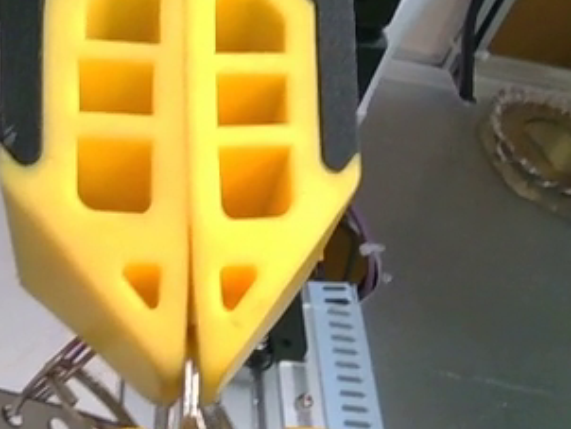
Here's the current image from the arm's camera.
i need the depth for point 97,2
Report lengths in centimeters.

10.4

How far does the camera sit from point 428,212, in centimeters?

66.2

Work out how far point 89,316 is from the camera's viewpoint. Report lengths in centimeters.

10.1

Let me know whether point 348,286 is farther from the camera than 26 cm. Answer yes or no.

yes

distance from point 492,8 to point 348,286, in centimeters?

36.5

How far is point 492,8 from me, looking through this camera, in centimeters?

77.1

